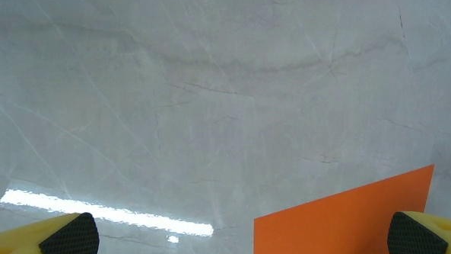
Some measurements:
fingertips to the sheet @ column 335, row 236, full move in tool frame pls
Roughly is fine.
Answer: right 82 millimeters, then down 133 millimeters, then forward 116 millimeters
